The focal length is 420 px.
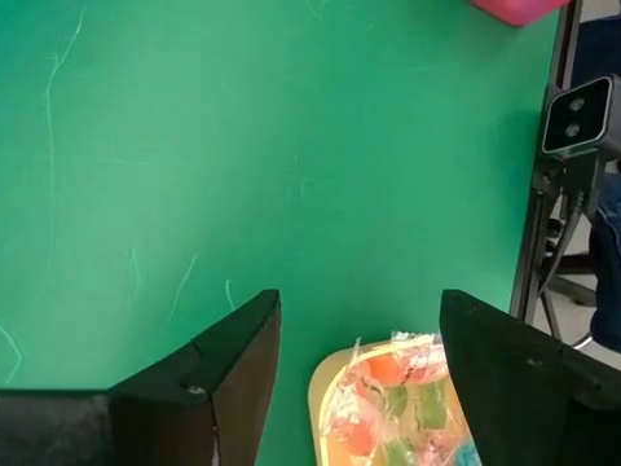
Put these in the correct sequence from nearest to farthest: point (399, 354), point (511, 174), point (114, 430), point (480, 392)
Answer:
point (114, 430) < point (480, 392) < point (399, 354) < point (511, 174)

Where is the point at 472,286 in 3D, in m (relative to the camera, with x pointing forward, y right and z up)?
(0.271, 0.105, -0.035)

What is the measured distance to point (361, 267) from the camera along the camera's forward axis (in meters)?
0.252

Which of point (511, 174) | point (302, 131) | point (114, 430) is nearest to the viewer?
point (114, 430)

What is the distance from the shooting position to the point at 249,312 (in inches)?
3.54

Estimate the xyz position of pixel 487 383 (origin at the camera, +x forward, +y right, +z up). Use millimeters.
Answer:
(80, 34, -29)

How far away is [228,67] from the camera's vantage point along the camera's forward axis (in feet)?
0.802

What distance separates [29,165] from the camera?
0.212 m

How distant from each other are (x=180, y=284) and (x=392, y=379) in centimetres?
11.9

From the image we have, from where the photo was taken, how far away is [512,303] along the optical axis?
0.912ft

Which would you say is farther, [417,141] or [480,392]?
[417,141]

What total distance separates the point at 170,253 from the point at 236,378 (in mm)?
169

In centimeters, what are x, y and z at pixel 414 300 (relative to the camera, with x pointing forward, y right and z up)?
(25.9, 6.4, -4.2)

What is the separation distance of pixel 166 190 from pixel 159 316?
2.66 inches

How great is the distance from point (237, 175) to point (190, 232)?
41 millimetres

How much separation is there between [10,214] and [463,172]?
0.263 meters

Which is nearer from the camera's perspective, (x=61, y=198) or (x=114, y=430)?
(x=114, y=430)

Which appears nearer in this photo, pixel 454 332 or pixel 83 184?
pixel 454 332

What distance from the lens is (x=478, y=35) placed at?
11.58 inches

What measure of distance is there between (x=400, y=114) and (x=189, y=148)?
0.439 ft

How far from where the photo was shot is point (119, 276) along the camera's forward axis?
0.712 feet

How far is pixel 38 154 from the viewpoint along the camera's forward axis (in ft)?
0.700

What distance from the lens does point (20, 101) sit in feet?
0.702
